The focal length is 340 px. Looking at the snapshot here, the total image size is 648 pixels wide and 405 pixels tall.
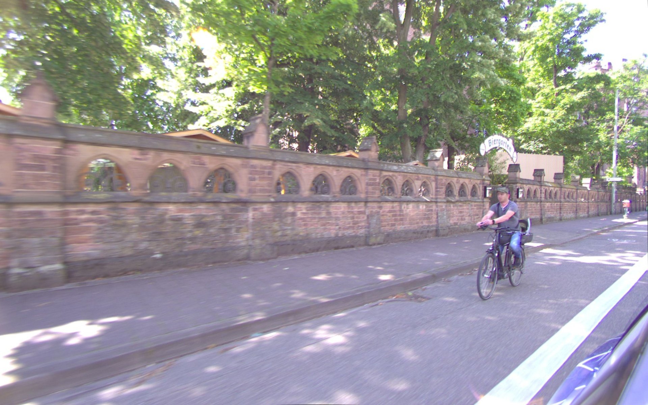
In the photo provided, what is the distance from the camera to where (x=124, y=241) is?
209 inches

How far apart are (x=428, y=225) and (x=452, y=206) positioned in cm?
163

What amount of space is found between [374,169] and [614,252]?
7.05 metres

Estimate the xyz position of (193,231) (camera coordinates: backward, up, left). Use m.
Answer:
(-6.00, -0.56, 2.26)

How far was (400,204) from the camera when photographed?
32.7 ft

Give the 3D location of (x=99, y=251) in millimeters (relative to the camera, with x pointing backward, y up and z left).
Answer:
(-5095, -768, 3345)

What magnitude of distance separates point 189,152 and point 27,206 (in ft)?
7.72

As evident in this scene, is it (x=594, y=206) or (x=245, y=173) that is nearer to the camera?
(x=245, y=173)

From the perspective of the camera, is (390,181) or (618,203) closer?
(390,181)

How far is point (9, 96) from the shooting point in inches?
462

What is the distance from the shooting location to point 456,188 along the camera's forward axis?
482 inches

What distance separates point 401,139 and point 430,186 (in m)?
4.00

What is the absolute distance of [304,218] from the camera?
7639 millimetres

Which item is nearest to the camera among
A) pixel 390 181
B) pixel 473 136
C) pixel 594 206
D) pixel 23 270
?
pixel 23 270

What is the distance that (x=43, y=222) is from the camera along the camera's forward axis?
4600mm

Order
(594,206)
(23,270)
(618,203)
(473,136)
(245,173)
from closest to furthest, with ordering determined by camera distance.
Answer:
(23,270), (245,173), (473,136), (594,206), (618,203)

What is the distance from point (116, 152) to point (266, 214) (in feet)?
9.27

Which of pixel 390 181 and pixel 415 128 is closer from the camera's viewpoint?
pixel 390 181

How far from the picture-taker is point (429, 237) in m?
10.7

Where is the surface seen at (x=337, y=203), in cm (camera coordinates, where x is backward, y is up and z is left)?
(-832, -11, -44)

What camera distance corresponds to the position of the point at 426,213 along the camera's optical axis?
10.9m

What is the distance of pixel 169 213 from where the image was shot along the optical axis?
574 cm

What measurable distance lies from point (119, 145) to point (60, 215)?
4.18 ft
